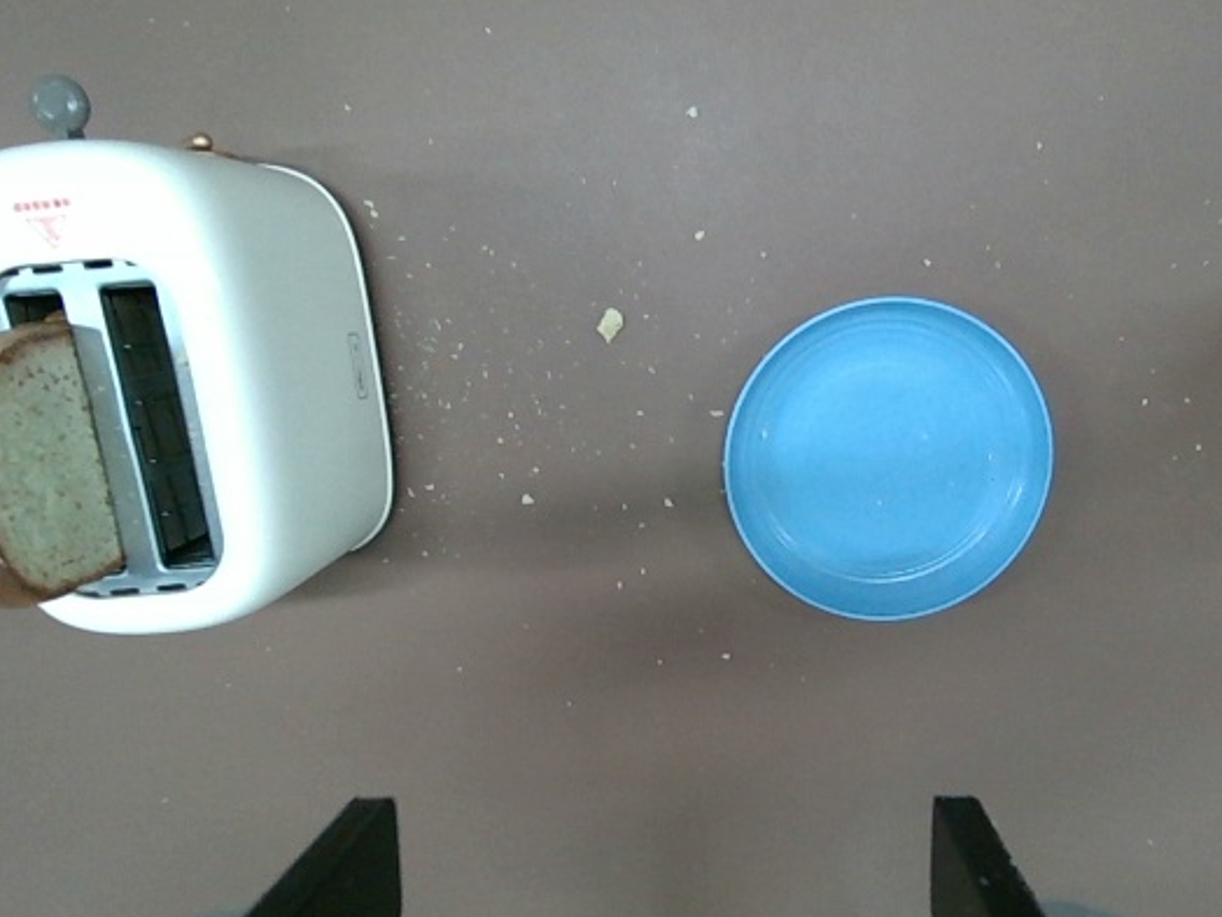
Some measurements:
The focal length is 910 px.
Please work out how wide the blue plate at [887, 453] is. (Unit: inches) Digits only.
7.8
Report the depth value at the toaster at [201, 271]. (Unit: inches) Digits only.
15.2
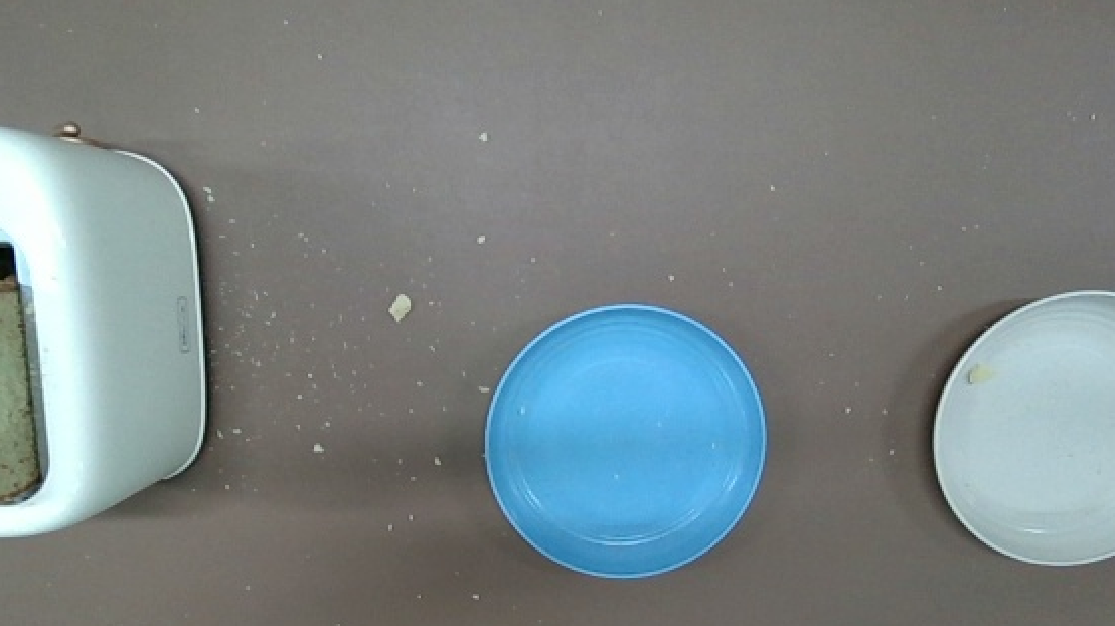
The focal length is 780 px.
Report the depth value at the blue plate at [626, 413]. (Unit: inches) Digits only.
22.4
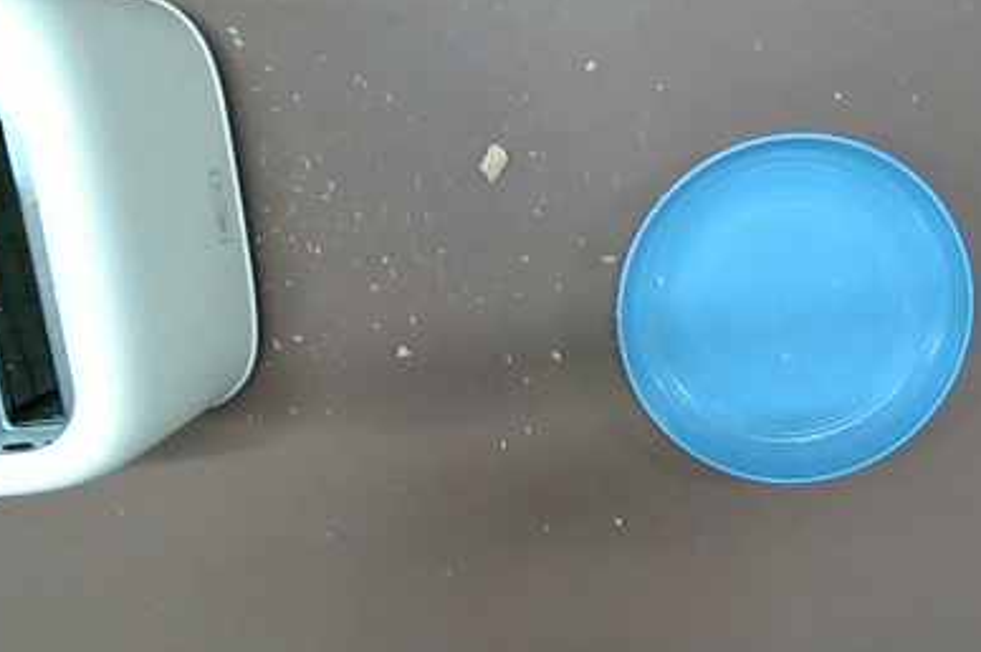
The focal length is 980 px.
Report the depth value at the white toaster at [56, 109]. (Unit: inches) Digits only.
15.3
